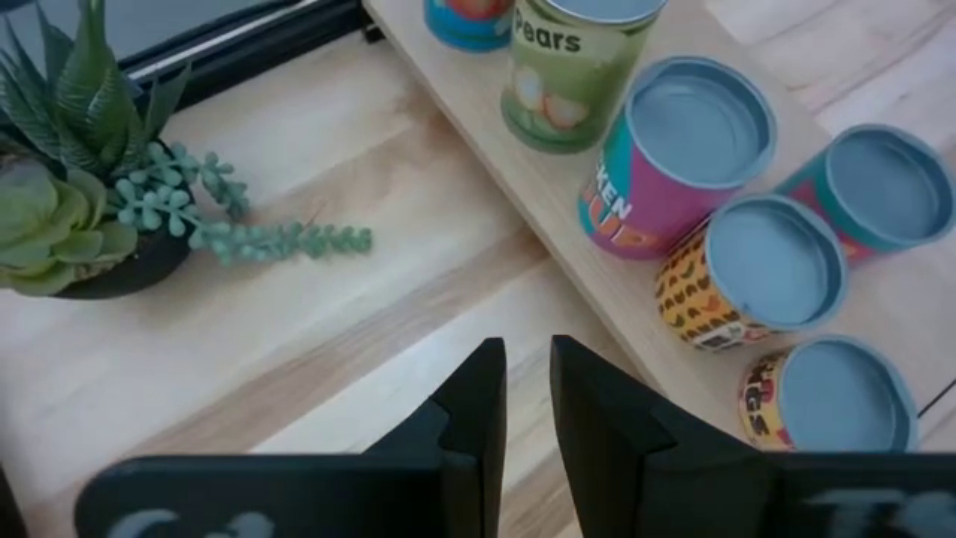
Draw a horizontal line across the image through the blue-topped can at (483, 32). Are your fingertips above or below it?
In the image, the fingertips are below the blue-topped can at (483, 32).
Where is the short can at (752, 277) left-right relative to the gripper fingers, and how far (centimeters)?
It comes to 10.9 centimeters right.
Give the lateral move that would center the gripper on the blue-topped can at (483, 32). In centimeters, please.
Close to 1.1 centimeters left.
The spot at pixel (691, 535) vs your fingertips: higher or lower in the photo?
The spot at pixel (691, 535) is lower in the photo.
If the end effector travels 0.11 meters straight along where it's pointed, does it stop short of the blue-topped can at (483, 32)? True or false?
true
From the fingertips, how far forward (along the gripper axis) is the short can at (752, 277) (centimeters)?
Roughly 10.4 centimeters ahead of the tips.
